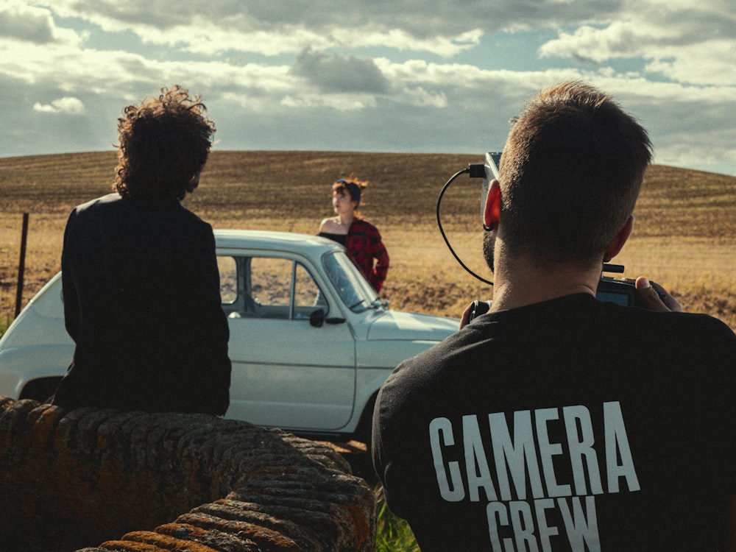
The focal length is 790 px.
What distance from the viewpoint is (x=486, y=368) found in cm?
125

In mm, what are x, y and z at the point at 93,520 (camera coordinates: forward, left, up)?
(2719, 943, -842)

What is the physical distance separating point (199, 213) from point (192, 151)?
129 ft

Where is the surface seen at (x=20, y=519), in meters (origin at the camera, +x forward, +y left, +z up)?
(2.85, 1.25, -0.88)

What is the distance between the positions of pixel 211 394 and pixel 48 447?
58cm

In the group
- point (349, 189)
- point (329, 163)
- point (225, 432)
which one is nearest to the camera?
point (225, 432)

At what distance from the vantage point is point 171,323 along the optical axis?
2879mm

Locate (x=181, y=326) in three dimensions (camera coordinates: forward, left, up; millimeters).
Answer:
(2883, 680, -184)

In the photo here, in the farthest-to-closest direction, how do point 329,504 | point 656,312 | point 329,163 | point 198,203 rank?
point 329,163
point 198,203
point 329,504
point 656,312

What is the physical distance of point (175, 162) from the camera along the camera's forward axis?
301 centimetres

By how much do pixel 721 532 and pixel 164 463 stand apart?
1.83 m

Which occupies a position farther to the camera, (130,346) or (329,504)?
(130,346)

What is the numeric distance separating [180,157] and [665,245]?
32502mm

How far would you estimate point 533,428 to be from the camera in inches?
48.7

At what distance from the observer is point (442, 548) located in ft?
4.37

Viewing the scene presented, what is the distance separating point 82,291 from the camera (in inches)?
114

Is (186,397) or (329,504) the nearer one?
(329,504)

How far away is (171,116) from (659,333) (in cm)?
234

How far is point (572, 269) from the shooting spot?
4.17 ft

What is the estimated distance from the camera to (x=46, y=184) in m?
52.6

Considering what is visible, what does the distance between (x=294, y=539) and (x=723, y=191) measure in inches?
2081

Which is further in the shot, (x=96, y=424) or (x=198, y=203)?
(x=198, y=203)

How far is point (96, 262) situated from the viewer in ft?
9.45
